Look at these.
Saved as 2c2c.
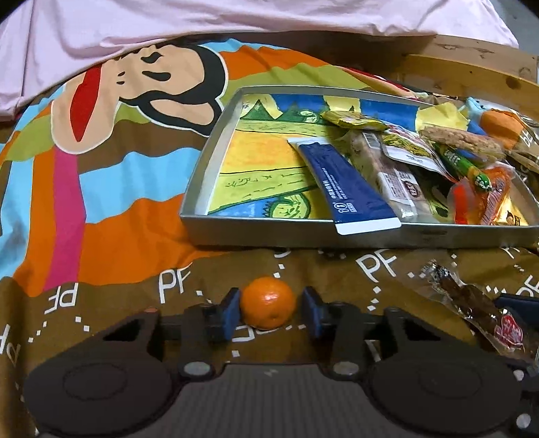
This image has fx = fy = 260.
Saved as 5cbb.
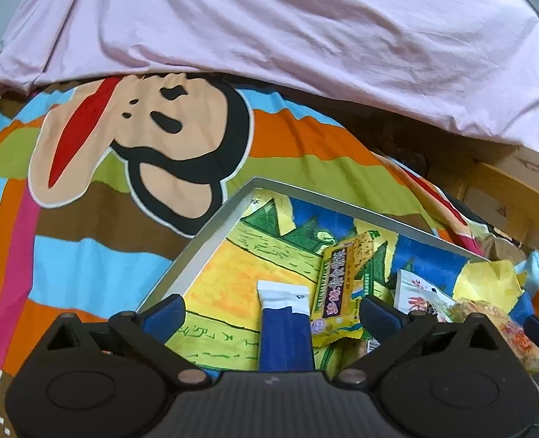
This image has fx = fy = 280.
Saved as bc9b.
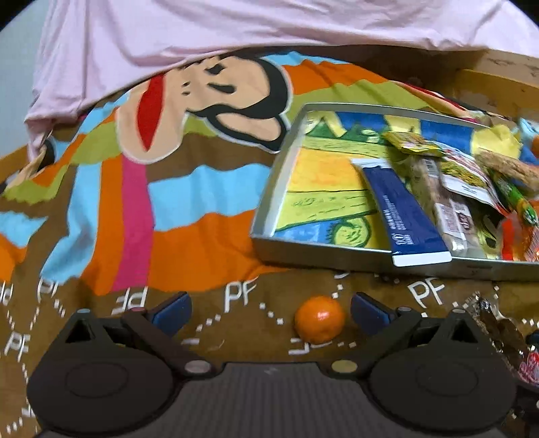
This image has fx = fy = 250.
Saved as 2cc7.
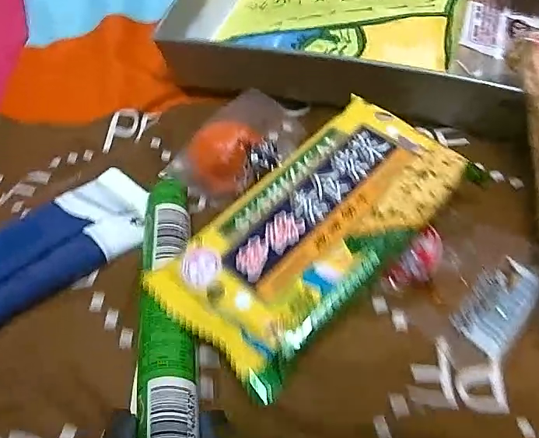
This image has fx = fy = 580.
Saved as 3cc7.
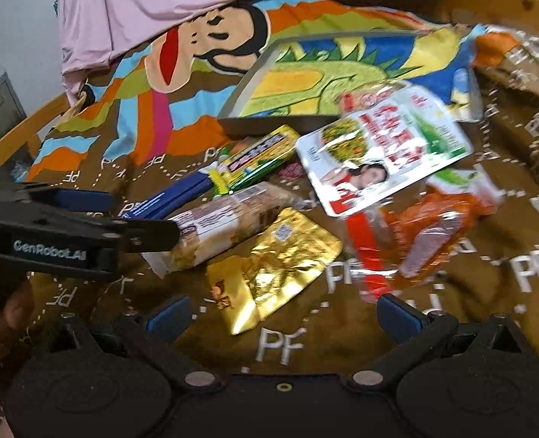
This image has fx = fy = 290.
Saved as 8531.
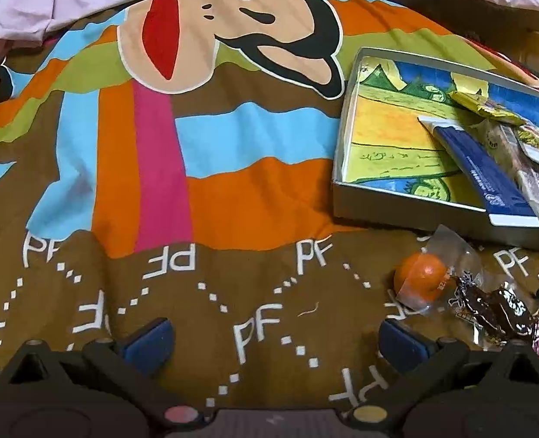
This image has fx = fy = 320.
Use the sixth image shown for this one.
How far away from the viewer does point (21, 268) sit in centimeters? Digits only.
14.8
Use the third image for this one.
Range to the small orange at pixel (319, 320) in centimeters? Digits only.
14.9
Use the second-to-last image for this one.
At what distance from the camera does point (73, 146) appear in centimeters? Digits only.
47.1
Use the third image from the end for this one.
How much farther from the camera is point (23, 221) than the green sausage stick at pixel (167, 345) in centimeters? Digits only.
5.8
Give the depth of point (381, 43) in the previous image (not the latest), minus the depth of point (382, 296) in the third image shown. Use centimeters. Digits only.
24.2
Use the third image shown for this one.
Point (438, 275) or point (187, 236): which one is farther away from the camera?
point (187, 236)
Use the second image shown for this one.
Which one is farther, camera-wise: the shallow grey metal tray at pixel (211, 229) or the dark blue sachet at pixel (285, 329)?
shallow grey metal tray
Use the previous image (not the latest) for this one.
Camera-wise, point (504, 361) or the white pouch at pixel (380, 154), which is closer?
point (504, 361)
